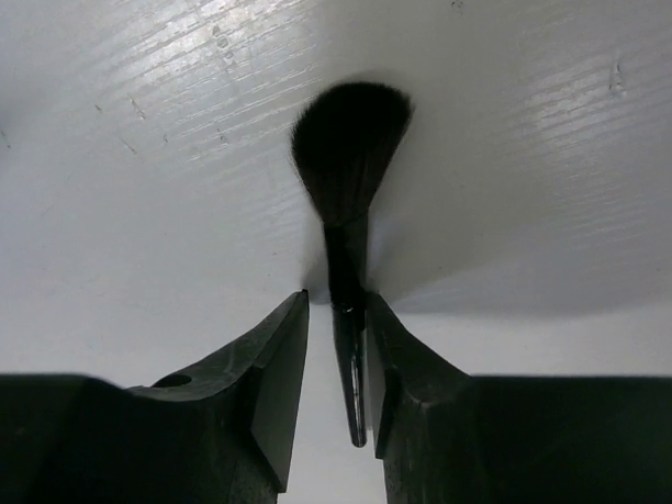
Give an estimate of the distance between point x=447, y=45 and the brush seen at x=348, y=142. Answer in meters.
0.030 m.
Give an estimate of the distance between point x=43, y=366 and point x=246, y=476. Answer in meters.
0.203 m.
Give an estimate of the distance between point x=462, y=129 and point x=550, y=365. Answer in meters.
0.103 m.
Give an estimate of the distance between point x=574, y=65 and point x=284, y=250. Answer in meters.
0.093 m.
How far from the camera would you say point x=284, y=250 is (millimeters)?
140 mm.
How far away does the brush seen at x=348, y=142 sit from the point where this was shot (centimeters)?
10.4 cm.
